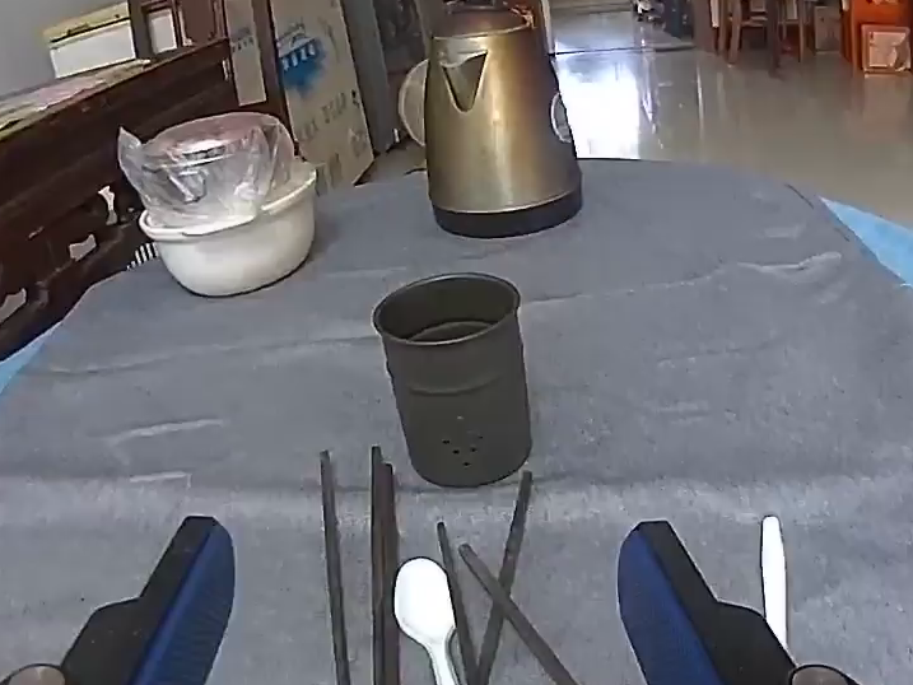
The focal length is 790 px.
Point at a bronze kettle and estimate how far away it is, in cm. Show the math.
Location: (502, 153)
Endpoints: (425, 121), (563, 104)
Size in the image = sqrt((563 - 425)**2 + (121 - 104)**2) = 139 px
True size ~ 13.4 cm
Depth = focal length * true size / size in the image = 790 * 13.4 / 139 = 76.2 cm
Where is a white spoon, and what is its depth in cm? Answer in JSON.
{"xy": [423, 606], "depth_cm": 36.2}
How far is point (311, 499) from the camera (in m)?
0.460
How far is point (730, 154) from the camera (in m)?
2.614
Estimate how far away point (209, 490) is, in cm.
48.2
